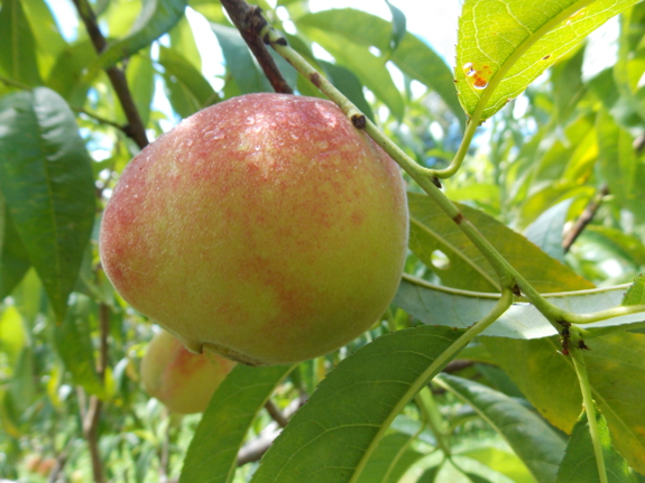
- Before the grasp: does the peach @ 259,230 fit within a 11 cm grip aperture?
- yes
